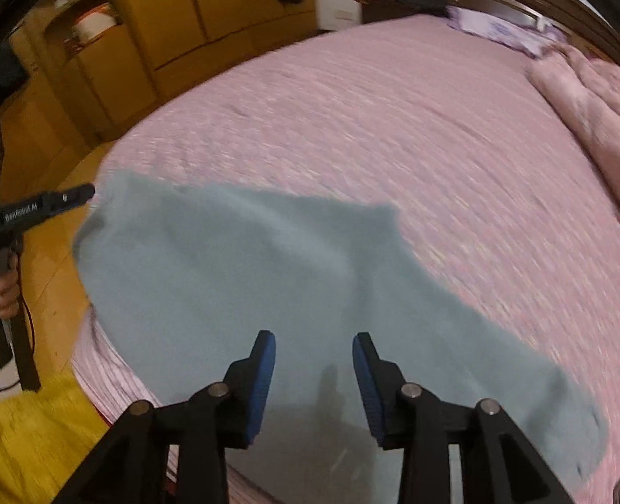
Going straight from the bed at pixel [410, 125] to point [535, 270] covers 22.6 centimetres.
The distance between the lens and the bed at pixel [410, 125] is 29.8 centimetres.
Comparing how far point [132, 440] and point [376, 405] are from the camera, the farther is point [376, 405].
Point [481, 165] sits 25.3 centimetres from the camera.
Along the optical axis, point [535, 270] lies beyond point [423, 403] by 11.4 centimetres.
